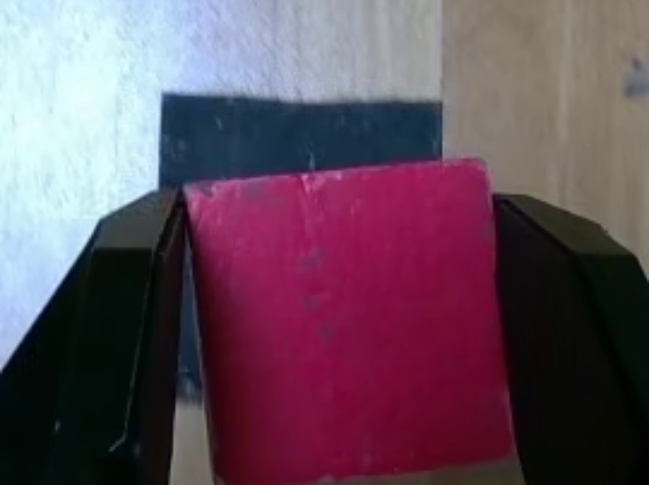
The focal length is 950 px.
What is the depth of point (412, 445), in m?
0.117
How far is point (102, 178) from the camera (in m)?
0.165
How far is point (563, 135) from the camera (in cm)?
16.6
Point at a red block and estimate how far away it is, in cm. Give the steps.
Pixel: (344, 320)
Opposite edges: (337, 171), (365, 477)
Span in the image = √((365 - 337)² + (477 - 171)²) = 307 px
Physical span ≈ 3.8 cm
Distance from the camera = focal length · physical span / span in the image = 950 · 3.8 / 307 = 11.8 cm
